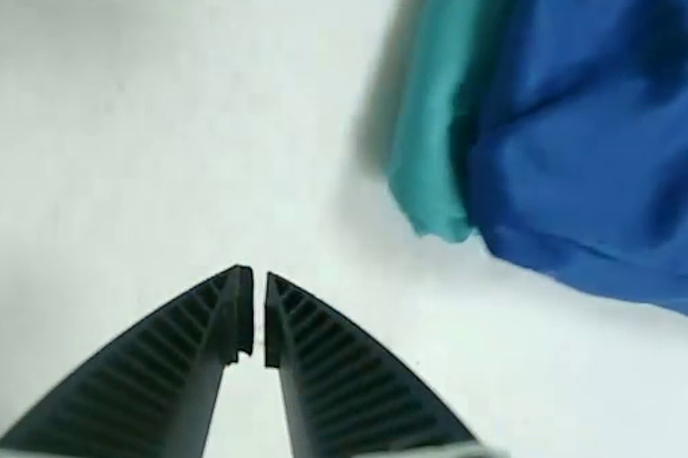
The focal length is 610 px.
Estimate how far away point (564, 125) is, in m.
0.165
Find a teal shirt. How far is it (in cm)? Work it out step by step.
Pixel: (444, 81)
Opposite edges: (414, 43), (494, 59)
Apparent size = √((494 - 414)² + (59 - 43)²) = 82 px
Physical size ≈ 2.5 cm
Depth = focal length · physical size / apparent size = 610 · 2.5 / 82 = 18.6 cm
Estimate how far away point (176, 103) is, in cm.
20.2
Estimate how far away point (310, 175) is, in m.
0.209
